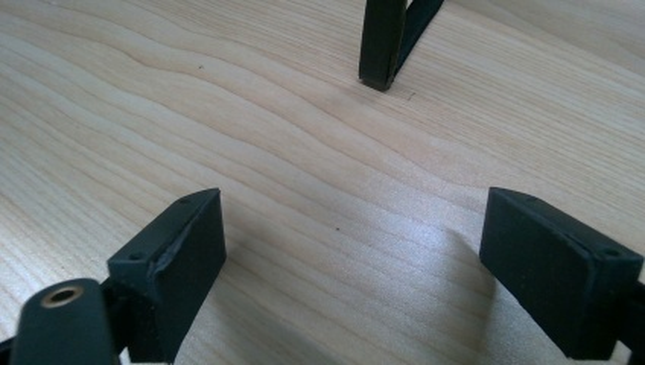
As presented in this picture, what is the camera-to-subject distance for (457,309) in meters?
0.080

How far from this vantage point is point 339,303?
0.263ft

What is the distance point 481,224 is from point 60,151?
4.93 inches

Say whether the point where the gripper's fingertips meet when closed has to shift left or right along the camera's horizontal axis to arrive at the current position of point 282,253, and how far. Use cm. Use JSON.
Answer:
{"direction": "left", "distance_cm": 1.9}

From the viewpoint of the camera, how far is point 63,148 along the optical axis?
100 millimetres

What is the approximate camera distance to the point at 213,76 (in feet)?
0.376

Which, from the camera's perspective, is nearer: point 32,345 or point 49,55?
point 32,345

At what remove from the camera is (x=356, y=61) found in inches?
4.69

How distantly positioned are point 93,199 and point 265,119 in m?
0.054

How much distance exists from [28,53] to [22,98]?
2.2cm

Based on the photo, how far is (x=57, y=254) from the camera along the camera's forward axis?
0.278 ft

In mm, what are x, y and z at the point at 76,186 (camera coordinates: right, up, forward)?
(-70, -1, 94)

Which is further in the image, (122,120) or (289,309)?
(122,120)

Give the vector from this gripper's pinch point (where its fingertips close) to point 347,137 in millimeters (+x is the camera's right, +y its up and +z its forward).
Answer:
(-1, 23, -9)

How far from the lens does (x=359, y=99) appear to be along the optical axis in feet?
0.363

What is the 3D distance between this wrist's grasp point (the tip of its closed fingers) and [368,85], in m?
0.043

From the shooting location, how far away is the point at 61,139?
0.101 m

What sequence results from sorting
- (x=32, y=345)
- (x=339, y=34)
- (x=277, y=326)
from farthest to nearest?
(x=339, y=34) → (x=277, y=326) → (x=32, y=345)

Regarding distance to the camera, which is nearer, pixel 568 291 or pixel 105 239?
pixel 568 291

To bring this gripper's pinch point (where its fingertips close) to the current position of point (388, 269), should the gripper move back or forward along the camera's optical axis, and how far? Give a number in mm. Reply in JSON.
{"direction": "back", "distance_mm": 28}

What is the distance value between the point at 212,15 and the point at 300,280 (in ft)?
0.358

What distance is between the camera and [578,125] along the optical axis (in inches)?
4.20

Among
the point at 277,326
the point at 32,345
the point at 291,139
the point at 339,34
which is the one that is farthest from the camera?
the point at 339,34

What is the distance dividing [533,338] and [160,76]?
13.4 centimetres

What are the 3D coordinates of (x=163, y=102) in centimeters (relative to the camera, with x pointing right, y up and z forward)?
(-5.2, 2.7, 10.9)

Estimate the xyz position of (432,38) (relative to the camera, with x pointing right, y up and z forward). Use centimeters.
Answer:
(4.3, 5.5, 12.5)

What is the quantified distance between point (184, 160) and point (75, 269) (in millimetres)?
39
